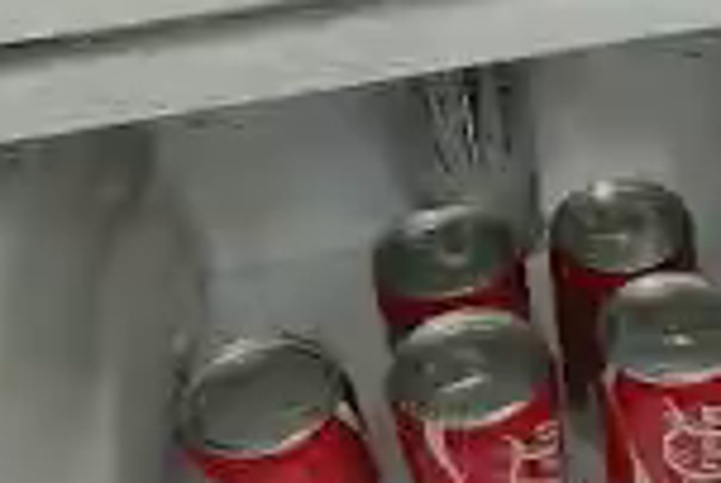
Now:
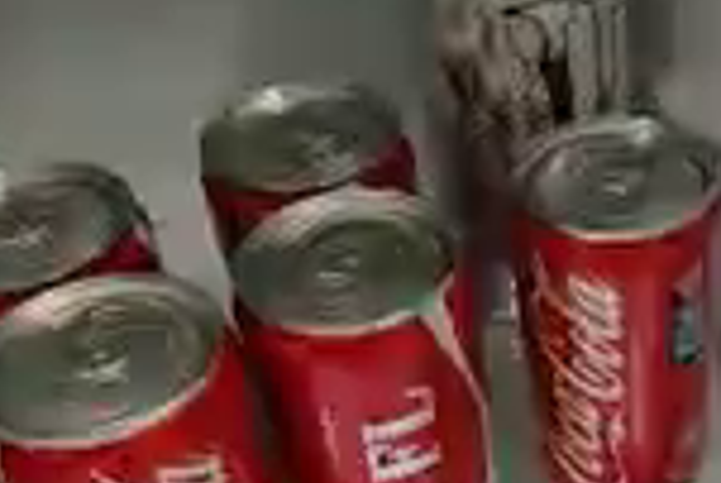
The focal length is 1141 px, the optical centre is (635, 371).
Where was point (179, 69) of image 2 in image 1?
[687, 91]
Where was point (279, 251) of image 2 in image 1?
out of view
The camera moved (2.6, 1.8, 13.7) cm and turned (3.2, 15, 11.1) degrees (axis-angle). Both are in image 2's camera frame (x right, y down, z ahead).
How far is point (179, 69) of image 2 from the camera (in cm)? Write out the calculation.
Match in image 1: (687, 91)
Lens distortion: small
Corrected for the turn = (687, 91) rotated by (-3.2, -15, -11.1) degrees = (337, 175)
Parallax in x = 337 - 179 = 158 px
Pixels from centre = 337 - 635 = -298 px
Depth = (focal length * move right - pixels from centre * move ahead) / parallax = (1141 * 2.6 - (-298) * 13.7) / 158 = (2966.6 - (-4082.6)) / 158 = 7049.2 / 158 = 44.6 cm
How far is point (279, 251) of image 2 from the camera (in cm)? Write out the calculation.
Match in image 1: out of view, so can't triangulate
Estimated depth ≈ 26.7 cm
